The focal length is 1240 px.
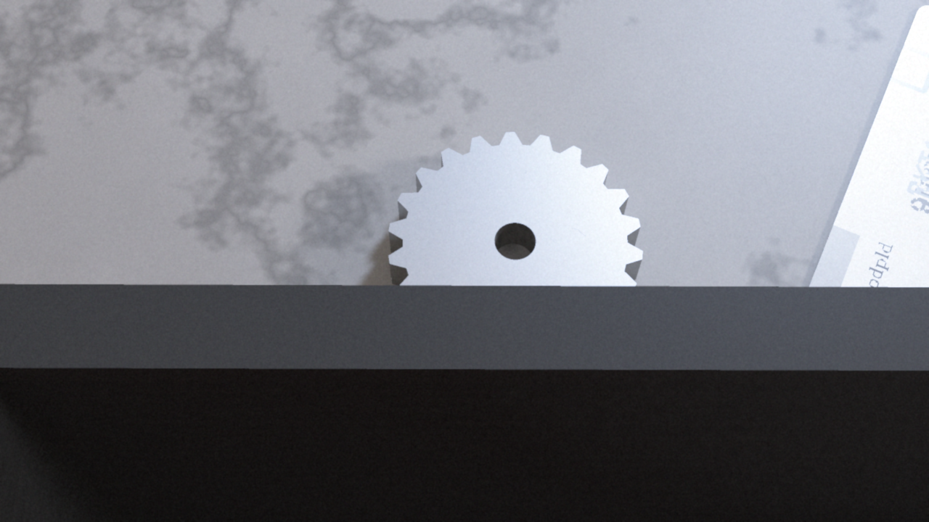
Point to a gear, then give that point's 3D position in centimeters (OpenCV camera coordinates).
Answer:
(515, 211), at (1.0, -1.0, 25.4)

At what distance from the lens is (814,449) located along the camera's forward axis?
0.480ft

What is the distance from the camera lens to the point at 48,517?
0.144 m

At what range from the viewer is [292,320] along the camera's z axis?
0.124 meters

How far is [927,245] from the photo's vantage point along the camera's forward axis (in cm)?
26.1

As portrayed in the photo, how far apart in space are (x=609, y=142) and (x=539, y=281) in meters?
0.043

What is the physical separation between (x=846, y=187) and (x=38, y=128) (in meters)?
0.177

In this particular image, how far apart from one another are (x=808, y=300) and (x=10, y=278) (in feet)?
0.607

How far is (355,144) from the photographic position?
10.71 inches

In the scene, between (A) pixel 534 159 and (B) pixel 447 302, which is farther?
(A) pixel 534 159

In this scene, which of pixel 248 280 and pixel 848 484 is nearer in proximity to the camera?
pixel 848 484

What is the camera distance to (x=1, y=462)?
0.129 meters

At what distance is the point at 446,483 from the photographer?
16.0 cm

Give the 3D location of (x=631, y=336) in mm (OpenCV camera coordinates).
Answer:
(17, 8, 124)

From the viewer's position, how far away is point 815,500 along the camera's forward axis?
16.7cm

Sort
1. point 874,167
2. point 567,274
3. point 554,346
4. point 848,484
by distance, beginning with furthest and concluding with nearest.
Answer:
1. point 874,167
2. point 567,274
3. point 848,484
4. point 554,346

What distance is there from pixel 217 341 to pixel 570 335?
3.5 centimetres

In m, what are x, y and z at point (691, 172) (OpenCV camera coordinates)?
(0.049, -0.019, 0.270)
